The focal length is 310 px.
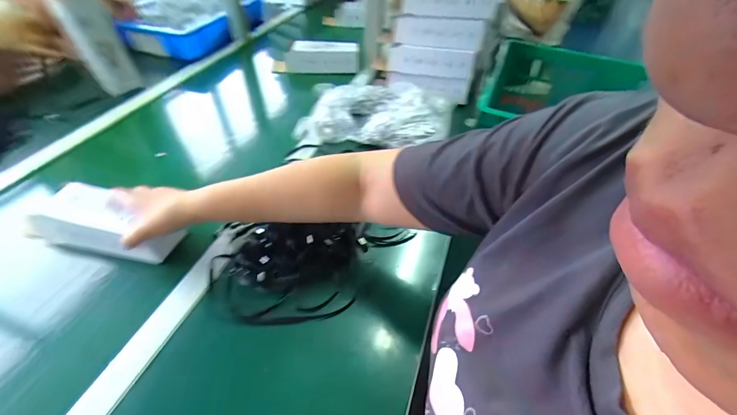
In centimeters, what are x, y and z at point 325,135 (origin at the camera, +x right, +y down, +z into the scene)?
(-9.0, -14.9, 64.8)

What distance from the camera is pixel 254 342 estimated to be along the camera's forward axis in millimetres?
427

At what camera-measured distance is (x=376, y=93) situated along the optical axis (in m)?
0.706

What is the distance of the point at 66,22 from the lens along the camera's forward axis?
0.643 metres

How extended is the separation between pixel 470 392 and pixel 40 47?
105.1 centimetres

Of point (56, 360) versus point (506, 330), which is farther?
point (56, 360)

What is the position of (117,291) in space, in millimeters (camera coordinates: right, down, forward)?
(-344, 115, 427)

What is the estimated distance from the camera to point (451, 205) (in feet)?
0.962

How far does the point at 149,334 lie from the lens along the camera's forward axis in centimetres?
38.6

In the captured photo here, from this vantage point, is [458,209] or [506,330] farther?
[458,209]

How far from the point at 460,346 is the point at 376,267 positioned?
0.735ft

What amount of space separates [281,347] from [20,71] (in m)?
0.962

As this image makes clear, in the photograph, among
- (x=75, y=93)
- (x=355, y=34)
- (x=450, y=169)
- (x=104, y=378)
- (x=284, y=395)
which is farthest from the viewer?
(x=355, y=34)

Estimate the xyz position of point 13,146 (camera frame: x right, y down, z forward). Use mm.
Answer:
(-746, -128, 656)

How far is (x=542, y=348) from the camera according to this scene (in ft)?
0.641

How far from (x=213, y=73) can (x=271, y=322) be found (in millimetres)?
894

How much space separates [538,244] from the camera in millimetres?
220

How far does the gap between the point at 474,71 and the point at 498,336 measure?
0.669 metres

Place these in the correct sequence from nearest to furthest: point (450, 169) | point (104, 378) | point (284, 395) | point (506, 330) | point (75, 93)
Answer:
point (506, 330) < point (450, 169) < point (104, 378) < point (284, 395) < point (75, 93)

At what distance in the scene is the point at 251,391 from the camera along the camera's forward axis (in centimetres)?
41.7

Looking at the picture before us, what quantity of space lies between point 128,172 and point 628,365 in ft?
3.959

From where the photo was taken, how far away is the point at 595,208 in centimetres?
19.7

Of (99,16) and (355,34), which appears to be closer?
(99,16)
